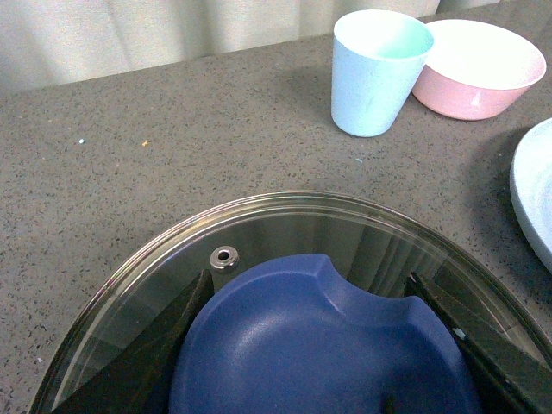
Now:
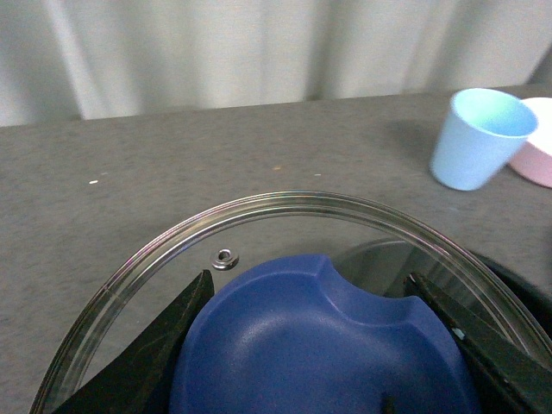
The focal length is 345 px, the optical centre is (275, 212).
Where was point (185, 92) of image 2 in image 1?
[26, 66]
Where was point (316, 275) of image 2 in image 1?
moved
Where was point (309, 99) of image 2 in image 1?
[194, 57]
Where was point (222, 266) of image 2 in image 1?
moved
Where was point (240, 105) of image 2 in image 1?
[102, 75]
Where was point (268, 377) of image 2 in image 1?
moved
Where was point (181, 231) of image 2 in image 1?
moved
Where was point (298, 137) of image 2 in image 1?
[175, 103]
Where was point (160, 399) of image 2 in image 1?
on the gripper
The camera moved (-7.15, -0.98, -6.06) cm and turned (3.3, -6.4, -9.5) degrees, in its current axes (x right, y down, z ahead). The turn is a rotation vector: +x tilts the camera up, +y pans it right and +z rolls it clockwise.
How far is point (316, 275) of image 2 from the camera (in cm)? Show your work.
Same point in image 1: it moved, so can't triangulate
Estimated depth ≈ 7.9 cm
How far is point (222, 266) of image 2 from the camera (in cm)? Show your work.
Same point in image 1: it moved, so can't triangulate
Estimated depth ≈ 13.4 cm
